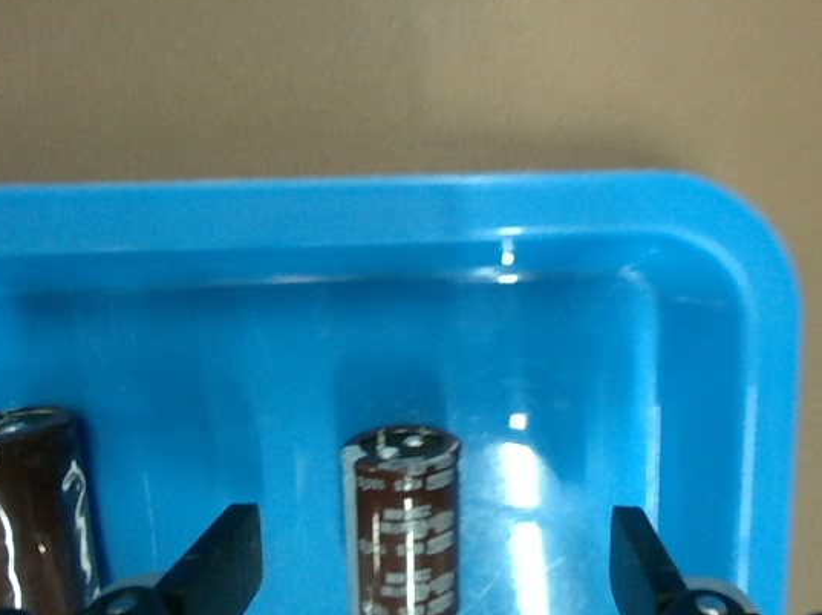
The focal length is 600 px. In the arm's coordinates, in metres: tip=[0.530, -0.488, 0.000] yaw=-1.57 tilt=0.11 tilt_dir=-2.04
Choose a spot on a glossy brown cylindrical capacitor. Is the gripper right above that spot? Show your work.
Glossy brown cylindrical capacitor: pixel (398, 468)
Where the gripper would land: (435, 539)
Offset right in the image ≈ -0.008 m
Offset up in the image ≈ 0.030 m
Image right, in the arm's axes = (cos(yaw), sin(yaw)) = (cos(-1.57), sin(-1.57)) = (0.001, -1.000)
Image up, in the arm's axes = (-sin(yaw), cos(yaw)) = (1.000, 0.001)
Move = offset right * image right + offset up * image up = -0.008 * (0.001, -1.000) + 0.030 * (1.000, 0.001) = (0.030, 0.008) m
Target = tip + move = (0.530, -0.488) + (0.030, 0.008) = (0.560, -0.480) m
Length of the move = sqrt(0.030^2 + 0.008^2) = 0.031 m
Lined up (within 0.02 m)? 0.031 >= 0.02, so no
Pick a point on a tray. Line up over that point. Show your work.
Tray: pixel (596, 325)
Where the gripper would land: (435, 539)
Offset right in the image ≈ 0.047 m
Offset up in the image ≈ 0.058 m
Image right, in the arm's axes = (cos(yaw), sin(yaw)) = (cos(-1.57), sin(-1.57)) = (0.001, -1.000)
Image up, in the arm's axes = (-sin(yaw), cos(yaw)) = (1.000, 0.001)
Move = offset right * image right + offset up * image up = 0.047 * (0.001, -1.000) + 0.058 * (1.000, 0.001) = (0.058, -0.047) m
Target = tip + move = (0.530, -0.488) + (0.058, -0.047) = (0.588, -0.535) m
Length of the move = sqrt(0.058^2 + (-0.047)^2) = 0.075 m
Lined up already (within 0.02 m)? 0.075 >= 0.02, so no
